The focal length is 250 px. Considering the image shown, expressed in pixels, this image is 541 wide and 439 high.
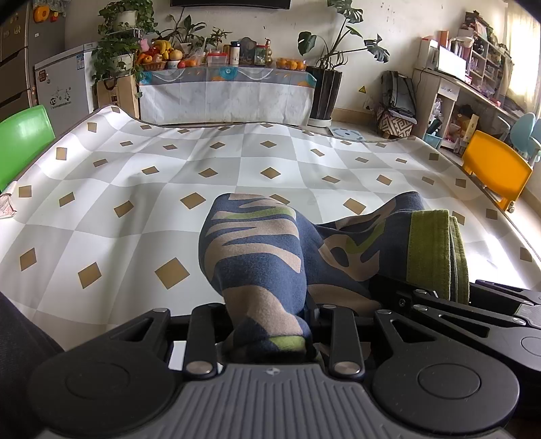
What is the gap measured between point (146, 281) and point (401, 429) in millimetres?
372

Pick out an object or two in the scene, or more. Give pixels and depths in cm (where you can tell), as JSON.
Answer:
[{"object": "orange chair", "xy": [494, 169]}, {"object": "navy garment", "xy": [257, 247], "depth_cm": 12.6}]

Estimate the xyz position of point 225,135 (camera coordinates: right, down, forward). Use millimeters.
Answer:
(-171, -363, 865)

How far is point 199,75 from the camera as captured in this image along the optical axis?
4.606 ft

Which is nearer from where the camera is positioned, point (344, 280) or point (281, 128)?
point (344, 280)

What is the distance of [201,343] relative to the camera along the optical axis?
7.0cm

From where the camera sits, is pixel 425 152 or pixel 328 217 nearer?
pixel 328 217

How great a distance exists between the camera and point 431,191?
0.66m

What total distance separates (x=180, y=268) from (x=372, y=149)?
921 mm

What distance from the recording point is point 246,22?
1.41m

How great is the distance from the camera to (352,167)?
2.566ft

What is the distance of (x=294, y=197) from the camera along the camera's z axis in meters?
0.53

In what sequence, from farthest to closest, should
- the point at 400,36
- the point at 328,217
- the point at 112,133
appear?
1. the point at 400,36
2. the point at 112,133
3. the point at 328,217

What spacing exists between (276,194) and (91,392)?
51.0cm

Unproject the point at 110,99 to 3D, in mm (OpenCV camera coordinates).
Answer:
(-1098, -910, 1261)

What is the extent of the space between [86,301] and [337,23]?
2.26m

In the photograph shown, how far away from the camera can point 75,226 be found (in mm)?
407

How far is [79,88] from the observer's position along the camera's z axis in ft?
3.67
